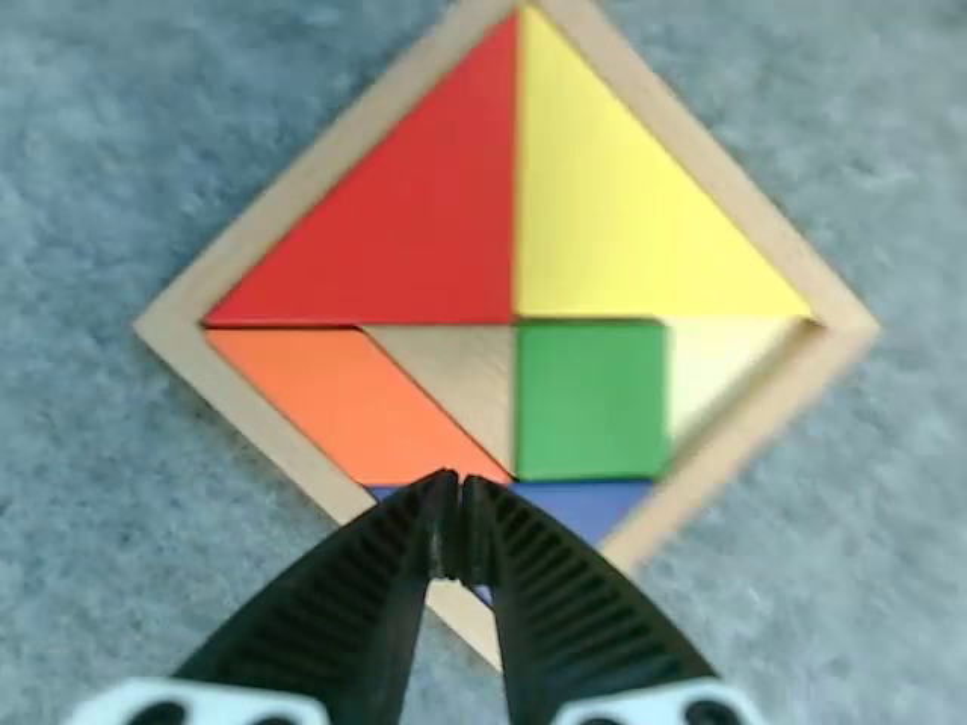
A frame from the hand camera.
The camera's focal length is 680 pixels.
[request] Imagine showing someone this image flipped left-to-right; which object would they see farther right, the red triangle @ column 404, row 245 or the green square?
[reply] the red triangle
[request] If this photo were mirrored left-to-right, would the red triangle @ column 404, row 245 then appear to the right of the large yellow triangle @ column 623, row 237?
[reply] yes
